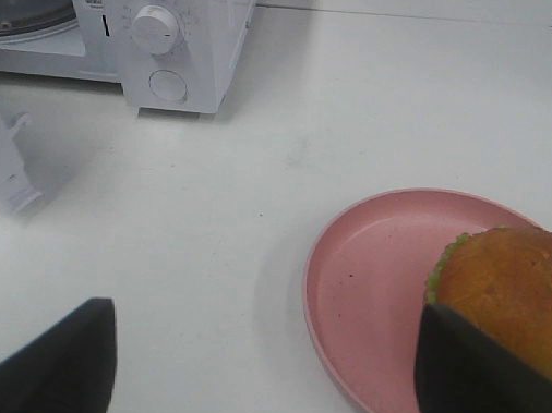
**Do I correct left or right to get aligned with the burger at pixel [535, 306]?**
Right!

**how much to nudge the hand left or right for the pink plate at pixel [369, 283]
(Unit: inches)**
Close to 3.0 in to the right.

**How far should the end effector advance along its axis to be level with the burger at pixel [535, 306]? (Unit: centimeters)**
About 13.8 cm, forward only.

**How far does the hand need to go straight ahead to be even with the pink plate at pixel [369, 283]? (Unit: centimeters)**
24.6 cm in the pointing direction.

